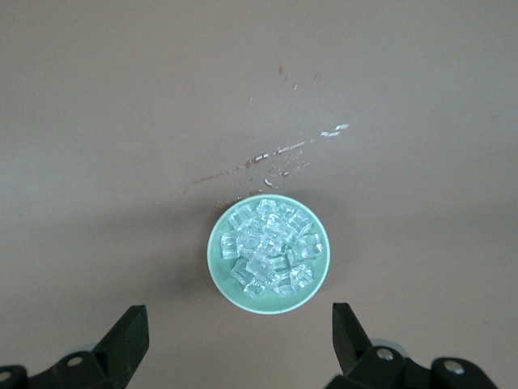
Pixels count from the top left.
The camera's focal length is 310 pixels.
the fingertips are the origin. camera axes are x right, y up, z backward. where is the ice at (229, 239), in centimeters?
(-2.4, 1.1, -18.8)

